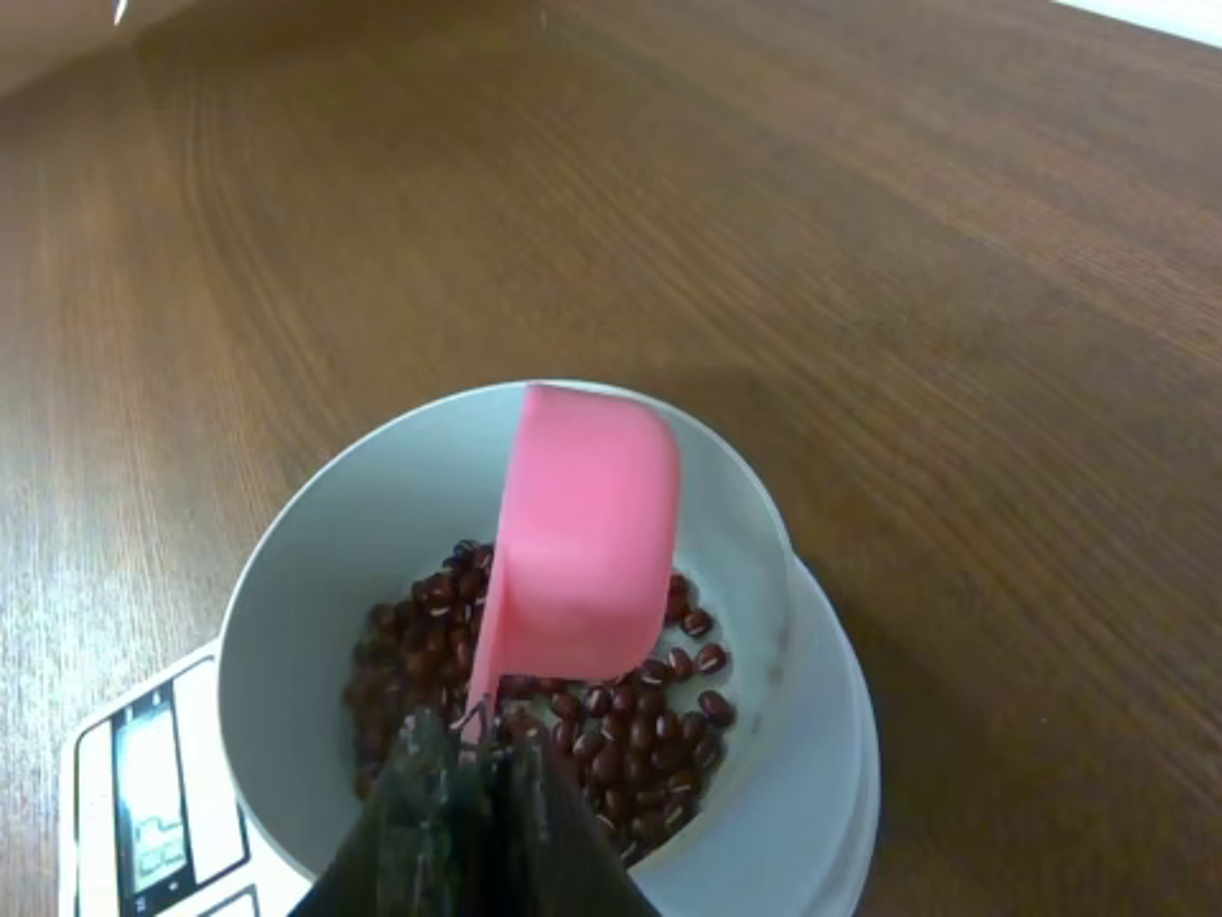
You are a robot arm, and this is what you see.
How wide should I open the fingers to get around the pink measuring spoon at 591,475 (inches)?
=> About 1in, judging by the image.
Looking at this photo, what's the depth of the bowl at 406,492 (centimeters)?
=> About 21cm from the camera.
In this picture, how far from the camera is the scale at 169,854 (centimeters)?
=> It's 22cm away.
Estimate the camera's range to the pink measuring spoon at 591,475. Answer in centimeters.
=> About 12cm.
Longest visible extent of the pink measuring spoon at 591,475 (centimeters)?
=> I'd say 4cm.
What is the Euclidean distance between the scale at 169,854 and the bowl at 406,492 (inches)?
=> About 5in.
